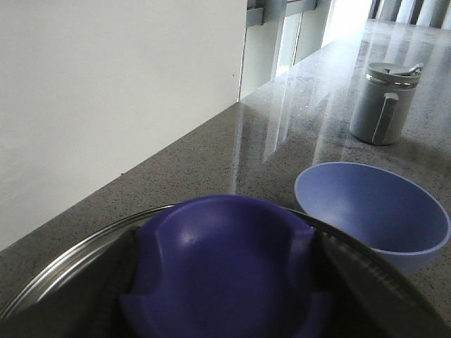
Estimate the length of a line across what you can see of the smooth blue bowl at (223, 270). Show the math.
Actual size ≈ 5.2 cm
Edges: (137, 266), (310, 266)
Apparent size = 310 - 137 = 173 px
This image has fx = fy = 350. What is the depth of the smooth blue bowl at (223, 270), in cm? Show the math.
Distance from the camera = focal length × actual size / apparent size = 350 × 5.2 / 173 = 10.5 cm
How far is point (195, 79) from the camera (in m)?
0.553
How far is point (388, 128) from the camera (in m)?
0.581
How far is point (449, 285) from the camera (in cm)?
35.1
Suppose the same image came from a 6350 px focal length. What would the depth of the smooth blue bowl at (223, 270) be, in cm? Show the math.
Distance from the camera = focal length × actual size / apparent size = 6350 × 5.2 / 173 = 190.9 cm
